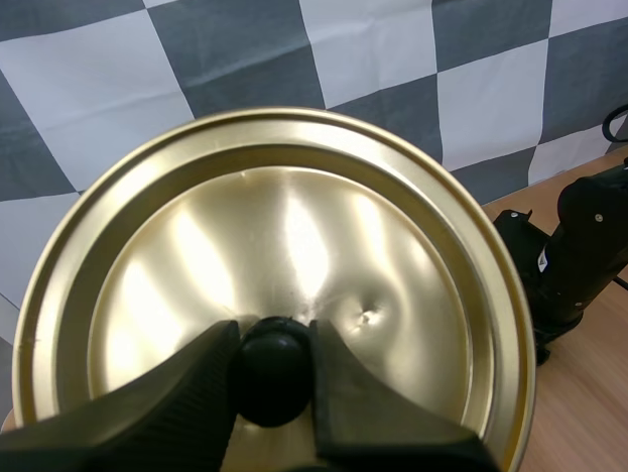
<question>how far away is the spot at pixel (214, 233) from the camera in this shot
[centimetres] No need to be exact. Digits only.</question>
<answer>15</answer>
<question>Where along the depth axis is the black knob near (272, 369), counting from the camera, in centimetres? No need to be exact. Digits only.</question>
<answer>11</answer>
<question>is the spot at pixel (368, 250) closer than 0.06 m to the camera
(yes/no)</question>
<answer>No</answer>
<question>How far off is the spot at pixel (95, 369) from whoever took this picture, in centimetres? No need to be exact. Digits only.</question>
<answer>14</answer>
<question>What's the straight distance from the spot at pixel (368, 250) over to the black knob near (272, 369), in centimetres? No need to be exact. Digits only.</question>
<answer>6</answer>
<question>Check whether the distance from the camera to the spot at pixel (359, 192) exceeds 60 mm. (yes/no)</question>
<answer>Yes</answer>
